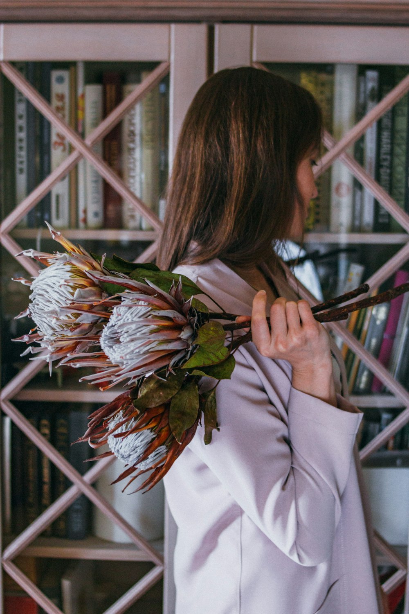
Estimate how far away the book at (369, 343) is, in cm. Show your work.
Edge pixels: (382, 303), (361, 394)
Actual size ≈ 20.3 cm
Size in pixels = sqrt((382 - 361)^2 + (394 - 303)^2) = 93 px
Focal length ≈ 460 px
Distance = focal length * actual size / size in pixels = 460 * 20.3 / 93 = 100.4 cm
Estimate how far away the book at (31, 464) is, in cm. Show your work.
Edge pixels: (30, 417), (32, 522)
Actual size ≈ 23.1 cm
Size in pixels = sqrt((32 - 30)^2 + (522 - 417)^2) = 105 px
Distance = focal length * actual size / size in pixels = 460 * 23.1 / 105 = 101.2 cm
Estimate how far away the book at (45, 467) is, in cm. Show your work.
Edge pixels: (44, 414), (46, 535)
Actual size ≈ 26.6 cm
Size in pixels = sqrt((46 - 44)^2 + (535 - 414)^2) = 121 px
Distance = focal length * actual size / size in pixels = 460 * 26.6 / 121 = 101.1 cm
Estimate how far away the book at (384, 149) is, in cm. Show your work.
Edge pixels: (387, 67), (382, 231)
Actual size ≈ 34.7 cm
Size in pixels = sqrt((387 - 382)^2 + (231 - 67)^2) = 164 px
Distance = focal length * actual size / size in pixels = 460 * 34.7 / 164 = 97.3 cm
